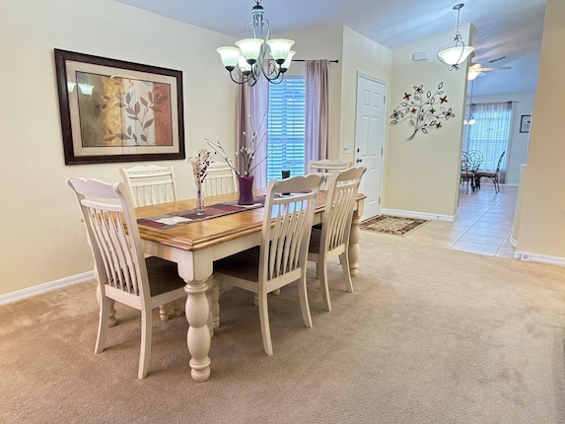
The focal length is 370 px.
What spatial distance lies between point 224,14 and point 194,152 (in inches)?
54.5

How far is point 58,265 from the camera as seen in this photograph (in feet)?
9.75

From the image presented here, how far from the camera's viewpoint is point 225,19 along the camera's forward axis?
3704mm

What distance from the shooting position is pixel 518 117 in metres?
9.81

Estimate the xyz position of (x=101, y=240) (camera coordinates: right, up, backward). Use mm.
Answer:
(-895, -139, -1825)

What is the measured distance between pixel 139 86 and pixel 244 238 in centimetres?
217

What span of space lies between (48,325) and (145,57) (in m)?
2.37

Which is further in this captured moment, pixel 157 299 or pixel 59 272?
pixel 59 272

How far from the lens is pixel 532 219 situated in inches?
143

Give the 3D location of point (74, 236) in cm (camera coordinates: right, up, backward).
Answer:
(-171, -20, -304)

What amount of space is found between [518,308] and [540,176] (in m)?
1.54

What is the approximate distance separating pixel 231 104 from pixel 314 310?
8.96 feet

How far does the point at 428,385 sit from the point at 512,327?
3.07 feet

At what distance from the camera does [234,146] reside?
175 inches

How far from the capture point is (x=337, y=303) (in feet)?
8.92

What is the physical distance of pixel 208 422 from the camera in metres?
1.57

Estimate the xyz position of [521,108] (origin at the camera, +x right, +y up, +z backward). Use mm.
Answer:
(6220, 2687, -9730)

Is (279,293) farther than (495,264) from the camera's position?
No

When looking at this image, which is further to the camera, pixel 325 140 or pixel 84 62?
pixel 325 140

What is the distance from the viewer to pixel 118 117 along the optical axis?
3203mm

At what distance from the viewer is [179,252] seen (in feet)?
5.63

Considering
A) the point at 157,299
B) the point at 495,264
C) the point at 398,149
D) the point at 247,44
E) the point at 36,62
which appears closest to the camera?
the point at 157,299

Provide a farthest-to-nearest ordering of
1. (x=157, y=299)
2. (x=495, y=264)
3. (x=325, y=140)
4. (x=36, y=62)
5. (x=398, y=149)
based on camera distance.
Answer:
(x=398, y=149)
(x=325, y=140)
(x=495, y=264)
(x=36, y=62)
(x=157, y=299)
